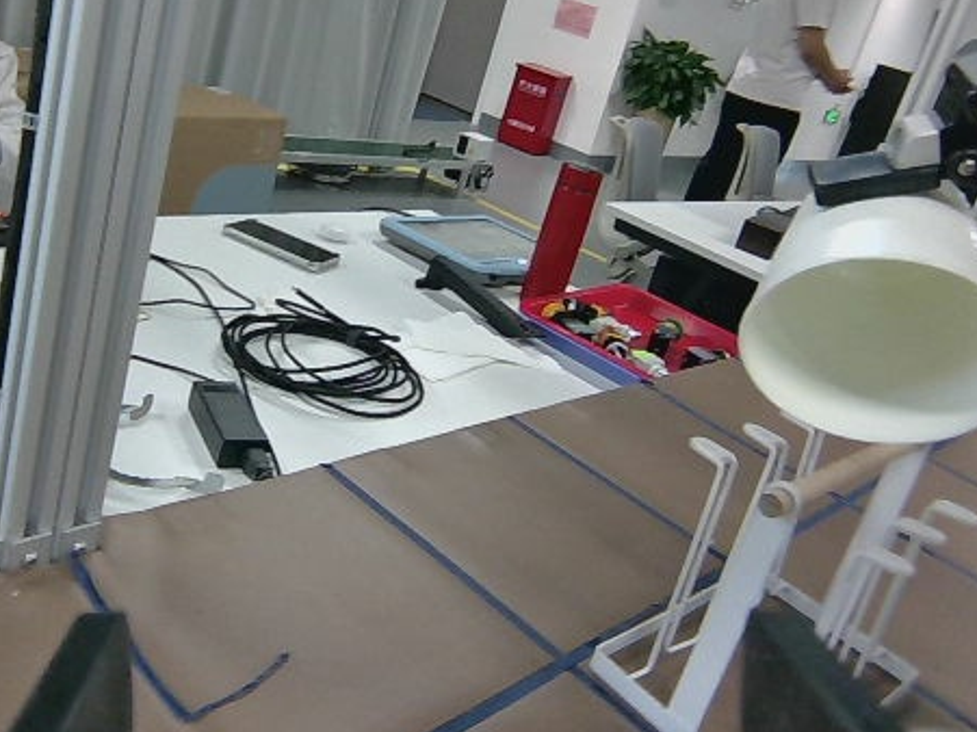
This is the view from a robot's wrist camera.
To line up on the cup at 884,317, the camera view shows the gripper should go up.
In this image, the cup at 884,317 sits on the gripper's right.
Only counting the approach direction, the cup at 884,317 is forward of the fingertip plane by 21.6 cm.
